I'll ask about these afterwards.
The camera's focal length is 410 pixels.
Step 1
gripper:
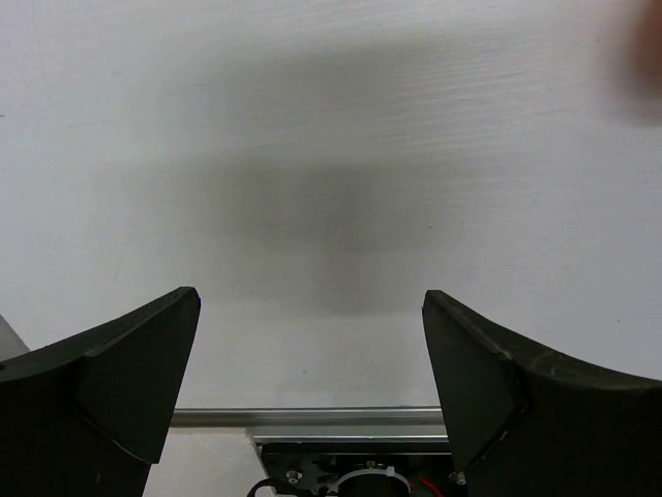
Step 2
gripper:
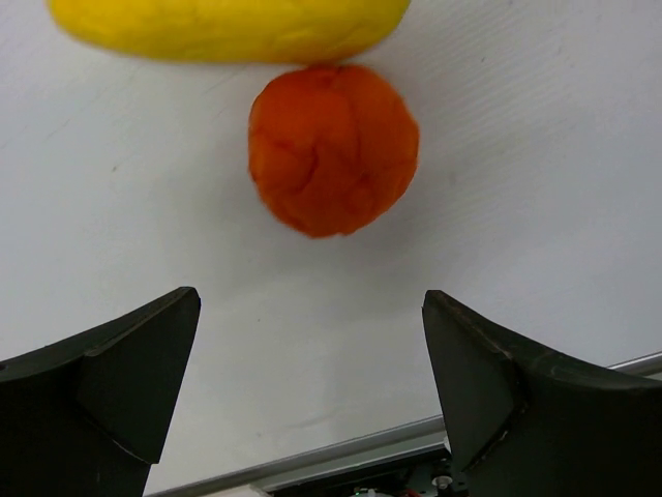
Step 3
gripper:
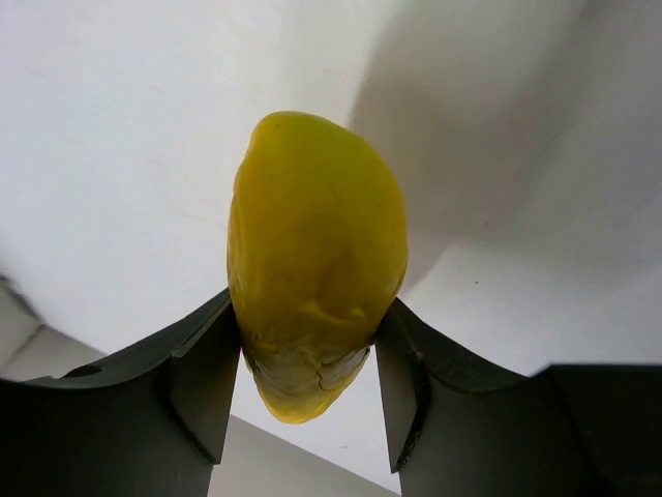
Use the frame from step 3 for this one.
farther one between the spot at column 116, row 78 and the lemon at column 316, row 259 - The spot at column 116, row 78
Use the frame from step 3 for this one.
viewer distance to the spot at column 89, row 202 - 9.8 in
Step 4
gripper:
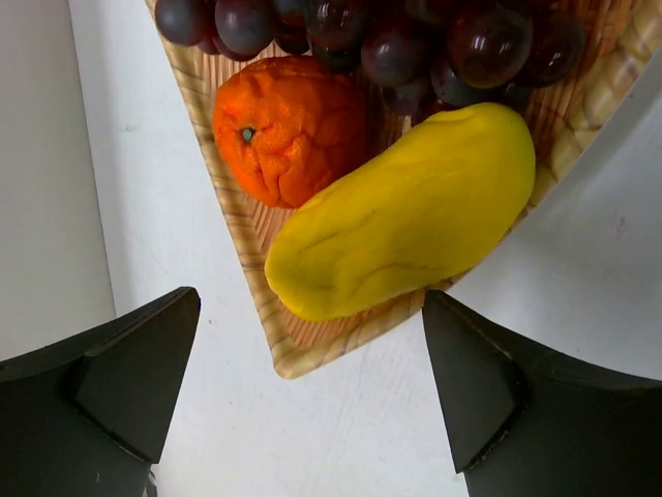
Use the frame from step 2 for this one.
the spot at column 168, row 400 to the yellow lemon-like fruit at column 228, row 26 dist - 4.5 in
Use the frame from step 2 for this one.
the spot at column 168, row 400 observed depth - 4.9 in
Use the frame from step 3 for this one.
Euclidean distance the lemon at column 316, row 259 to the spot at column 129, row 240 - 8.6 in
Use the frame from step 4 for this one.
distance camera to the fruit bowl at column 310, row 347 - 7.6 in
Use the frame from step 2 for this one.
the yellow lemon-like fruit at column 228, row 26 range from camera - 4.7 in
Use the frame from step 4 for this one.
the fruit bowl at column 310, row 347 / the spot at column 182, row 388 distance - 11.8 in
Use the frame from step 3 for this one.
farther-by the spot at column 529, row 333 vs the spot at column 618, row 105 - 3.2 in
